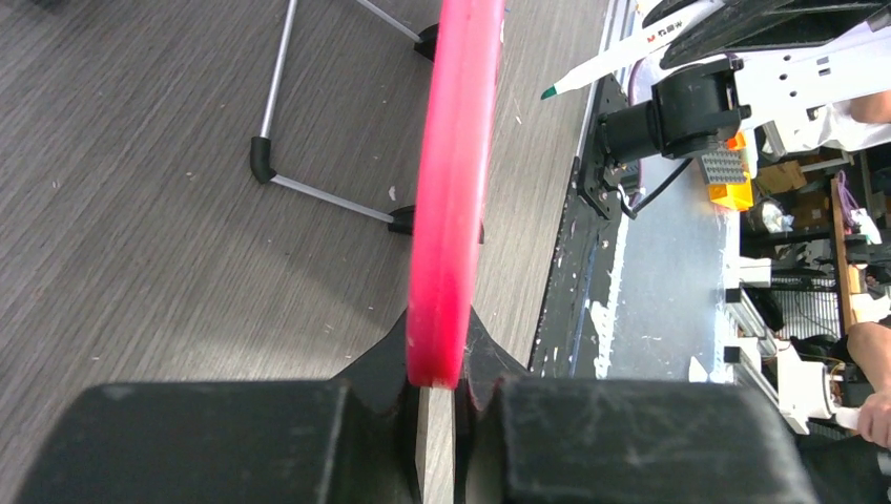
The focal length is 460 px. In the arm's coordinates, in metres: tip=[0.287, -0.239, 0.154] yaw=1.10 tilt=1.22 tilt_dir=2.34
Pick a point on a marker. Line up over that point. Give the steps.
Marker: pixel (641, 44)
Going straight down, the gripper lands at: (272, 328)
Offset right in the image ~ 0.065 m
Offset up in the image ~ 0.107 m
Image right, in the arm's axes = (cos(yaw), sin(yaw)) = (cos(1.10), sin(1.10)) = (0.454, 0.891)
Image up, in the arm's axes = (-sin(yaw), cos(yaw)) = (-0.891, 0.454)
Move = offset right * image right + offset up * image up = 0.065 * (0.454, 0.891) + 0.107 * (-0.891, 0.454) = (-0.066, 0.106) m
Target = tip + move = (0.287, -0.239) + (-0.066, 0.106) = (0.221, -0.133) m
Length of the move = sqrt((-0.066)**2 + 0.106**2) = 0.125 m
Lined up already (within 0.02 m)? 0.125 >= 0.02, so no
